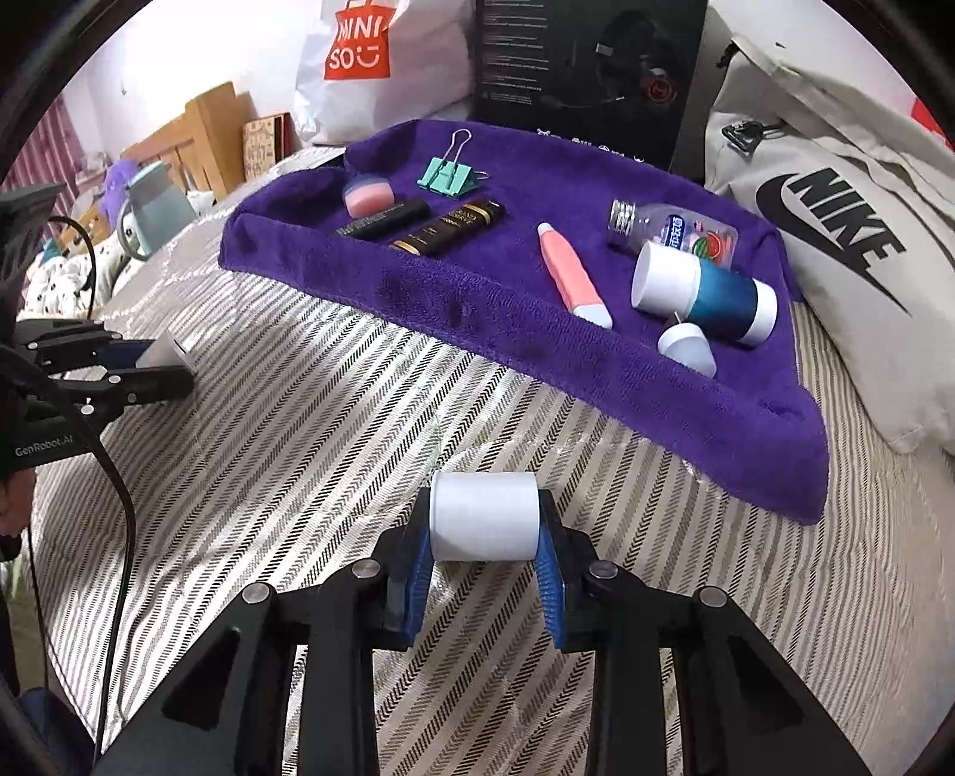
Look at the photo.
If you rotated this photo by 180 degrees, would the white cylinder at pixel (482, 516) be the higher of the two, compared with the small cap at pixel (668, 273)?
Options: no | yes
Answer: yes
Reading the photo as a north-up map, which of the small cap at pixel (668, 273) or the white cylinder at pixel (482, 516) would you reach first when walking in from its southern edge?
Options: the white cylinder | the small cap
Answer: the white cylinder
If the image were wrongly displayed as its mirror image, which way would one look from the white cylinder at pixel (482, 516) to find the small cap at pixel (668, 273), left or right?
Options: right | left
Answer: left
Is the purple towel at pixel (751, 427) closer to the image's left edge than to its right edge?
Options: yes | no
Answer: no
